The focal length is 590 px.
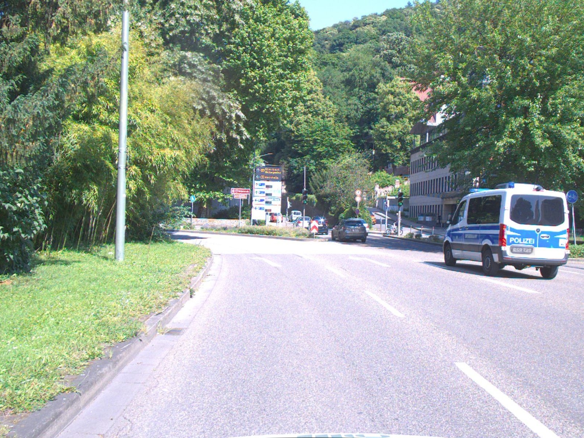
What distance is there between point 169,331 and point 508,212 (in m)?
10.6

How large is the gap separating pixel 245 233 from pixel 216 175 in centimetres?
1952

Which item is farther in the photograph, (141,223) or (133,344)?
(141,223)

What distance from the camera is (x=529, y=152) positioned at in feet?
88.8

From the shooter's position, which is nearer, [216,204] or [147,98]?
[147,98]

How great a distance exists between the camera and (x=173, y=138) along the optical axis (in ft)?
79.0

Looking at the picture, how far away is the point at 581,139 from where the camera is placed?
2616 cm

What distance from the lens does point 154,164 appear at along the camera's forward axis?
71.6ft

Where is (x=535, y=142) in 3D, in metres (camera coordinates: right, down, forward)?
(10.52, -3.13, 25.10)

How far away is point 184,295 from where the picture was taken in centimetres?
1016

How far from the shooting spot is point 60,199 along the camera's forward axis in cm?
1657

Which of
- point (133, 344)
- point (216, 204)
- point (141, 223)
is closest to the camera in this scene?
point (133, 344)

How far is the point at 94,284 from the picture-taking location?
10320mm

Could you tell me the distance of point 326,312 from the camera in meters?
9.42

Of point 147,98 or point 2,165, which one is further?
point 147,98

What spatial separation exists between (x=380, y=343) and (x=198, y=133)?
20847mm

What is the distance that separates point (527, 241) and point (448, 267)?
3805 millimetres

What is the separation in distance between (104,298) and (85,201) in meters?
7.93

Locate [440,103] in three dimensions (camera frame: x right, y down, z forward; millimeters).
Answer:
(8287, -6153, 32508)

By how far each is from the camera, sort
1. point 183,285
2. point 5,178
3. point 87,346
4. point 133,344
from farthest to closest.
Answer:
point 183,285
point 5,178
point 133,344
point 87,346

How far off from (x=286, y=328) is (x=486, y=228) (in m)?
10.2

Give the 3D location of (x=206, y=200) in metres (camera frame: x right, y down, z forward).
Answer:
(-9.28, -1.90, 64.41)

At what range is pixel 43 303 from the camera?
850 centimetres
